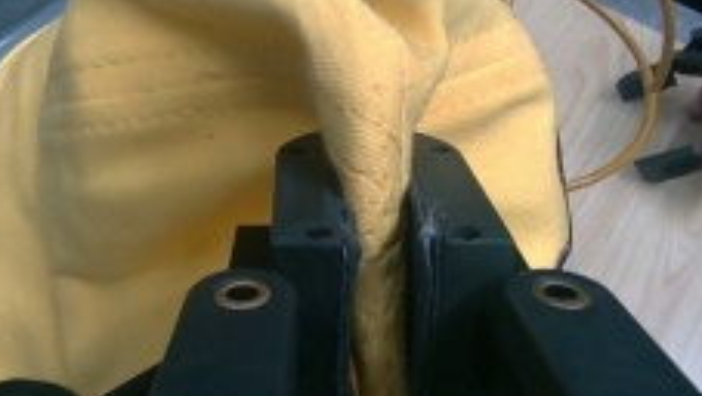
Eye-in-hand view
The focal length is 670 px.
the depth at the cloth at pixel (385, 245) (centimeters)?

The camera depth at the cloth at pixel (385, 245) is 9.1 centimetres.

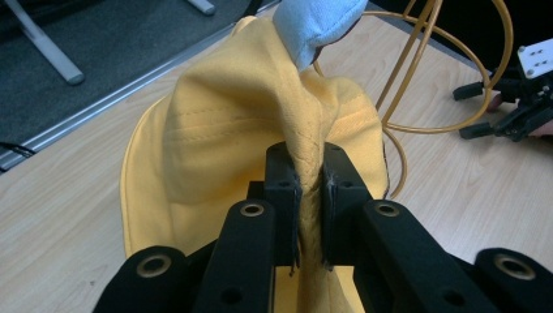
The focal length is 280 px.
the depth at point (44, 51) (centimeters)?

The camera depth at point (44, 51) is 127.7 centimetres.

